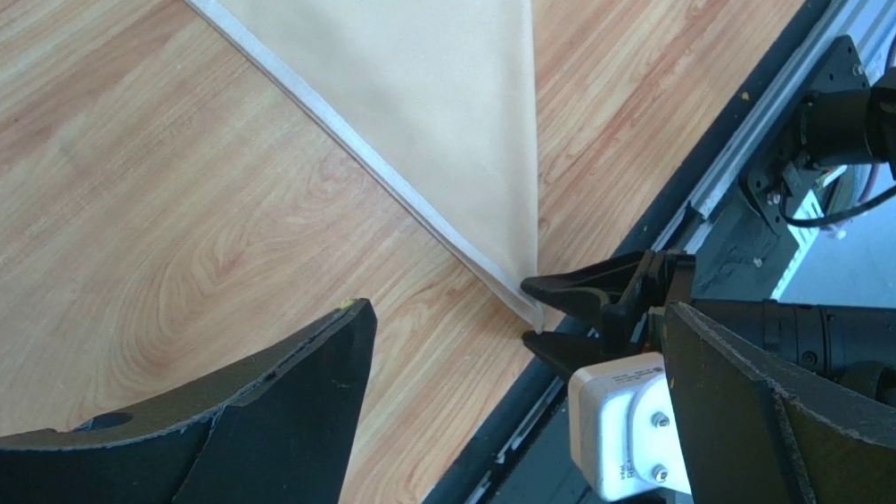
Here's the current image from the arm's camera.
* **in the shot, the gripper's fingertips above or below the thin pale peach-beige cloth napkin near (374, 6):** Below.
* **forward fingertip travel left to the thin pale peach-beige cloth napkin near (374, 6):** 8.1 inches.
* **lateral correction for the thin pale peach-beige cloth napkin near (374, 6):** Left.
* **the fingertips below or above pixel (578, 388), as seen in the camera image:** Above.
